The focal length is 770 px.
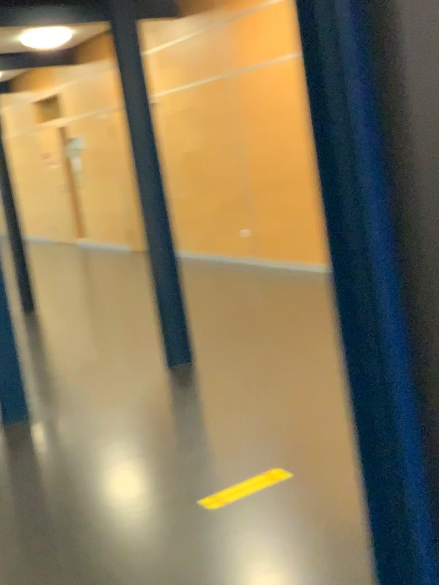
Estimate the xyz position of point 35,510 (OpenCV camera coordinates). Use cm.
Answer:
(-78, 92, 333)

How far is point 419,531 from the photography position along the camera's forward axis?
5.76ft

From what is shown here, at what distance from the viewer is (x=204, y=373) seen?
16.0 ft

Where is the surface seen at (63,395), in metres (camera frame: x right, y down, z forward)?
(-0.96, 0.63, 4.78)

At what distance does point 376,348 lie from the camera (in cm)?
167

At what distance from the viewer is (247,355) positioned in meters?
5.05

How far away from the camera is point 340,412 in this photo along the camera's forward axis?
154 inches

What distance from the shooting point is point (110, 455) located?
12.4ft

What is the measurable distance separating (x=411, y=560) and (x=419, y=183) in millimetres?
845

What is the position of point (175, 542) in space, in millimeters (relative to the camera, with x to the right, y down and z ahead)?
(-164, 910, 2906)

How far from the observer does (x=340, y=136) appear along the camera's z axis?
5.23ft

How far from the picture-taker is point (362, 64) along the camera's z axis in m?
1.51

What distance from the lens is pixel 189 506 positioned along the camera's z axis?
10.4 feet
